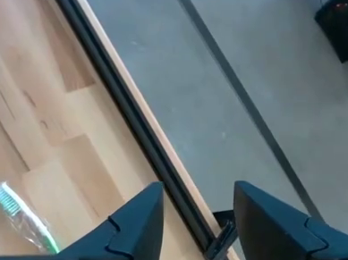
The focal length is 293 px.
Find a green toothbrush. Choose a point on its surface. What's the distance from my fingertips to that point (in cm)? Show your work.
Where the fingertips would meet: pixel (205, 196), depth ~ 10.9 cm
Green toothbrush: pixel (23, 220), depth ~ 29.6 cm
Forward = object depth - fingertip depth = 29.6 - 10.9 = 18.7 cm
Right of the fingertips ~ -16.8 cm
Down from the fingertips ~ 5.6 cm
Distance = sqrt(forward**2 + right**2 + down**2) = sqrt(18.7**2 + (-16.8)**2 + 5.6**2) = 25.8 cm
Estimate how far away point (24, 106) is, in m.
0.330
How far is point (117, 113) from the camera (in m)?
0.378
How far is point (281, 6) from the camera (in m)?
2.183
